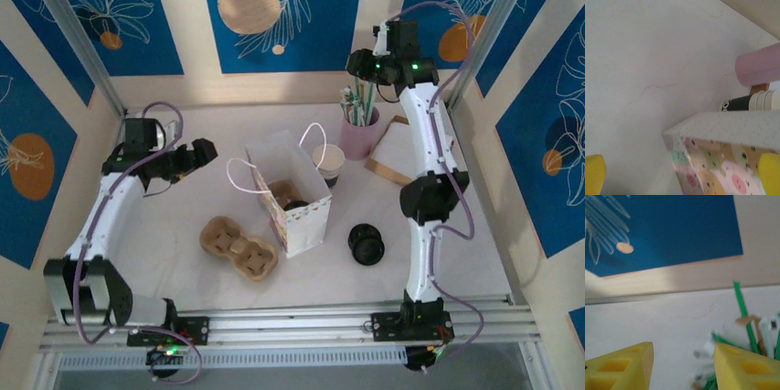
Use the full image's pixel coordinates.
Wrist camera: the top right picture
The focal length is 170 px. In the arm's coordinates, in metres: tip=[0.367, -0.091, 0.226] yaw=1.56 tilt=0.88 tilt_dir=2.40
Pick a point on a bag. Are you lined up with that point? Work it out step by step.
Bag: at (729, 164)
Spot straight below the gripper: (597, 141)
Error right in the picture ≈ 0.128 m
Error up in the picture ≈ -0.028 m
Picture right, in the arm's axes = (cos(yaw), sin(yaw)) = (cos(1.56), sin(1.56)) = (0.011, 1.000)
Picture up, in the arm's axes = (-sin(yaw), cos(yaw)) = (-1.000, 0.011)
Move = error right · picture right + error up · picture up = 0.128 · (0.011, 1.000) + (-0.028) · (-1.000, 0.011) = (0.029, 0.128) m
Goal = tip + move = (0.367, -0.091) + (0.029, 0.128) = (0.396, 0.037) m
Distance to move = √(0.029² + 0.128²) = 0.131 m
Lined up (within 0.02 m)? 0.131 ≥ 0.02, so no
